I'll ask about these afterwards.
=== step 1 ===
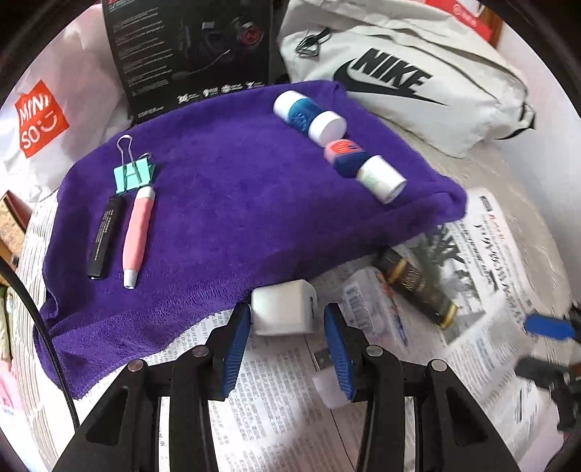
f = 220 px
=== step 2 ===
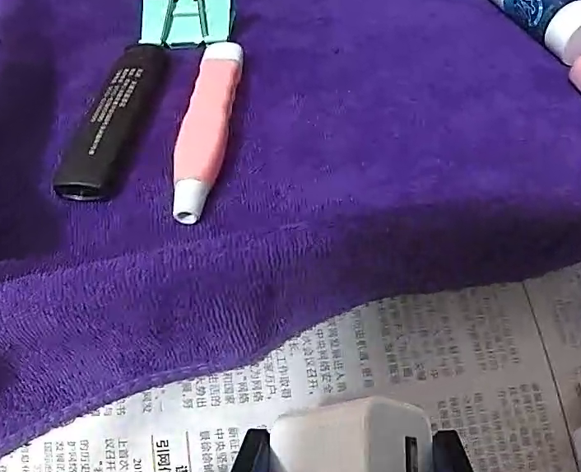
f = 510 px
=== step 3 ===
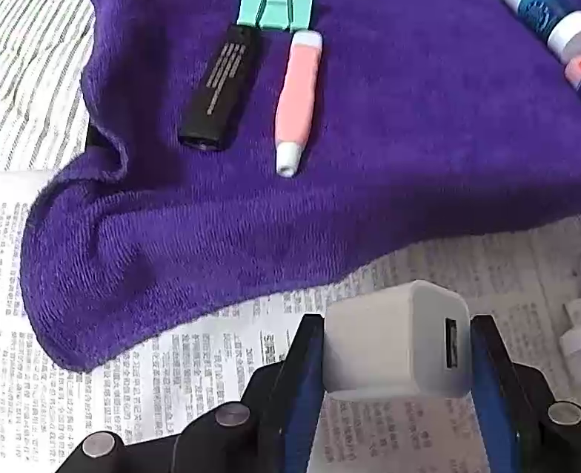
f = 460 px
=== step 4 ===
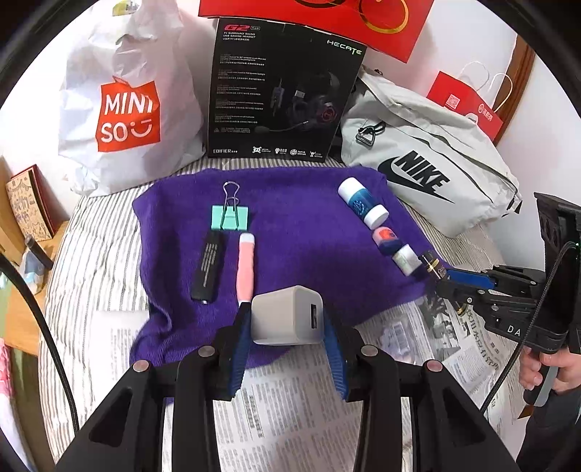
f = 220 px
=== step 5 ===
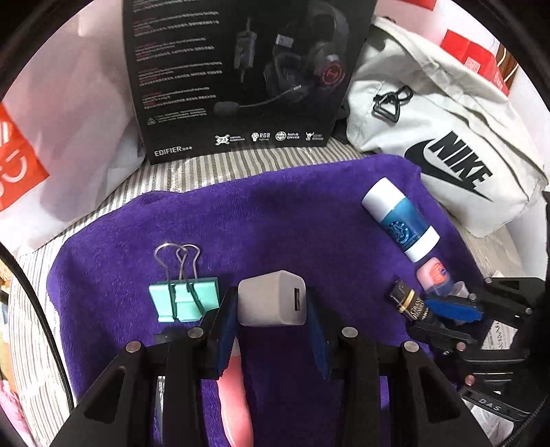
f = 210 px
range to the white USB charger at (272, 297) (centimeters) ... 9.8
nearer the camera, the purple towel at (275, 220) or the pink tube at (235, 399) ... pink tube
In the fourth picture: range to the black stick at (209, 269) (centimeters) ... 20.6
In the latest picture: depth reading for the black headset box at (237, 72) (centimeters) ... 13.5
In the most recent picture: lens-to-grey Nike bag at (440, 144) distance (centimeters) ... 16.5
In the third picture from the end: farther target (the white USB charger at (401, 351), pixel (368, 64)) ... pixel (368, 64)
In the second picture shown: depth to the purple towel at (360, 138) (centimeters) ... 18.6
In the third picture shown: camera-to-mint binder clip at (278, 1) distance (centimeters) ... 23.3
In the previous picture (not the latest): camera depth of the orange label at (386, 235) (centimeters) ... 27.0
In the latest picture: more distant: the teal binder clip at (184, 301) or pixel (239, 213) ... pixel (239, 213)
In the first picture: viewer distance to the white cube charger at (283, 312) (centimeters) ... 10.9
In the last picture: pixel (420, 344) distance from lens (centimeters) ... 12.5
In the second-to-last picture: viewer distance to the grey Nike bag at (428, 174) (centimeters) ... 29.8
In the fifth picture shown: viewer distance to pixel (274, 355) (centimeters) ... 11.6
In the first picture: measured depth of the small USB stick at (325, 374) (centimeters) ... 10.5
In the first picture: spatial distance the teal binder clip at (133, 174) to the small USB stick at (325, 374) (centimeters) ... 22.5
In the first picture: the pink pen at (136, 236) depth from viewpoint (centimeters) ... 13.8
